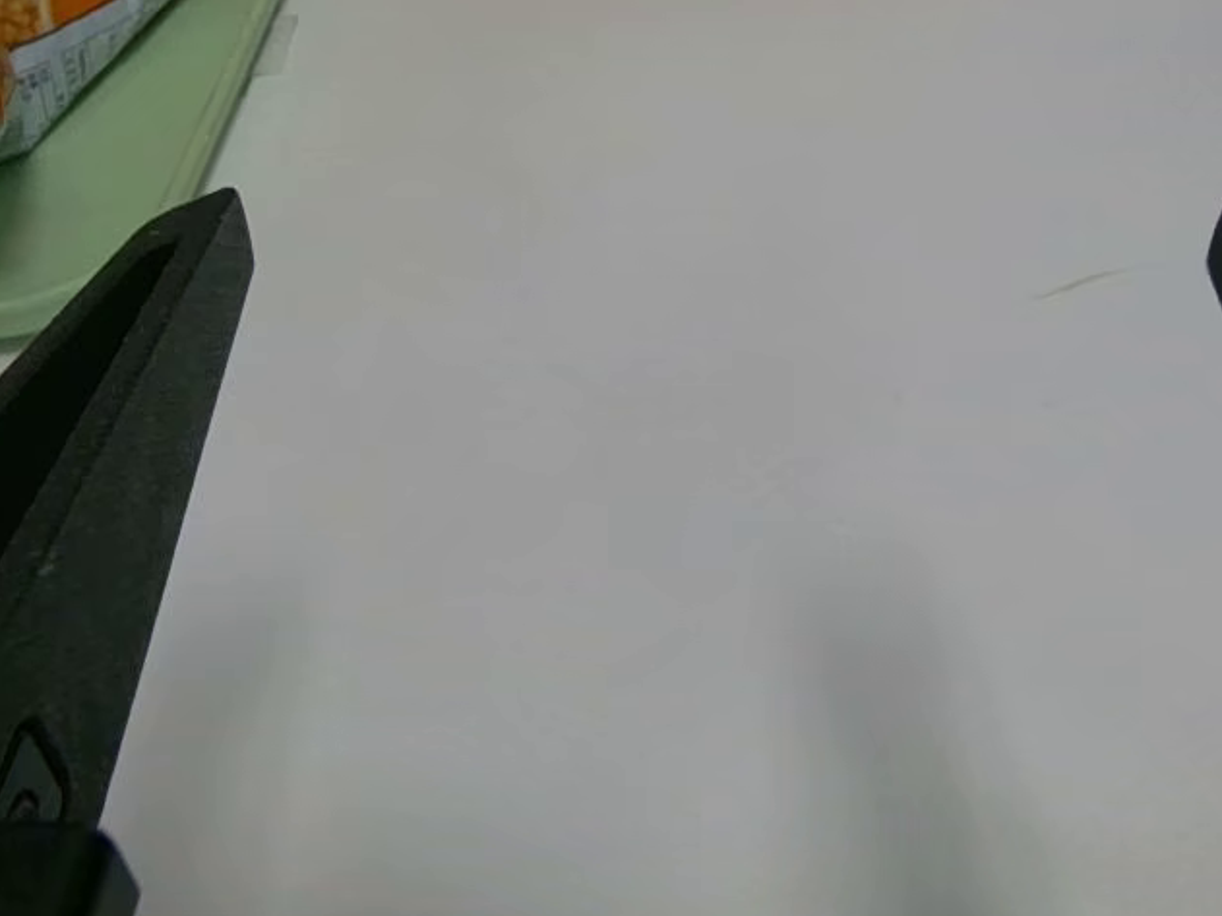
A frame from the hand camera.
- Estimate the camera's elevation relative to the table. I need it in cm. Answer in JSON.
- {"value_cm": 18.2}
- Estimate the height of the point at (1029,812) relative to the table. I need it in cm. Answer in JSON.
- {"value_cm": 0.0}
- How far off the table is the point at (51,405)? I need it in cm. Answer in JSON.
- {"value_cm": 11.6}
